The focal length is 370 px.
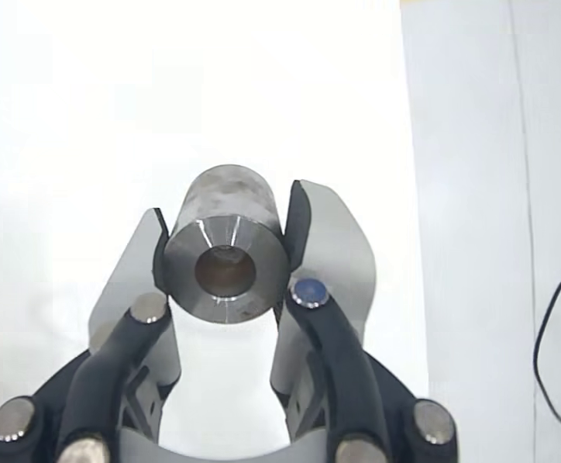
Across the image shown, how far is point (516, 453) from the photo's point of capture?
39.57 inches

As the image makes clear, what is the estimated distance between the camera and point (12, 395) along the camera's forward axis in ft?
0.851

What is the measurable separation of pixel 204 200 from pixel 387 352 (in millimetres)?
215

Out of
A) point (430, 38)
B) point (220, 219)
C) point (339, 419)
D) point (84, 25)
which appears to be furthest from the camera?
point (430, 38)

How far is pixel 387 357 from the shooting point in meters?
0.278

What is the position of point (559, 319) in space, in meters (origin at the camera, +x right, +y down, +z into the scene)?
(0.662, 0.214, 0.959)

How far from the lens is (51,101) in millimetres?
221

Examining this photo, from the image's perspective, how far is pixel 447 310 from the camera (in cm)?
93.6

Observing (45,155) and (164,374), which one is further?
(45,155)

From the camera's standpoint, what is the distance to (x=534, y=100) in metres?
0.869

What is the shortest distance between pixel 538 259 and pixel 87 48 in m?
1.035

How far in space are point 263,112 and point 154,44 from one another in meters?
0.083

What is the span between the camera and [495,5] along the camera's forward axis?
821mm

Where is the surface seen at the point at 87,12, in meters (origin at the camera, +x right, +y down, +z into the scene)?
(-0.123, -0.137, 0.213)

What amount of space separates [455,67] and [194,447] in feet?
2.915

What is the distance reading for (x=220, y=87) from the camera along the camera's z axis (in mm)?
230

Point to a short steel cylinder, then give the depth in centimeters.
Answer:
(225, 258), 10.8 centimeters

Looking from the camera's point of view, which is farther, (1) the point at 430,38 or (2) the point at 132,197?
(1) the point at 430,38
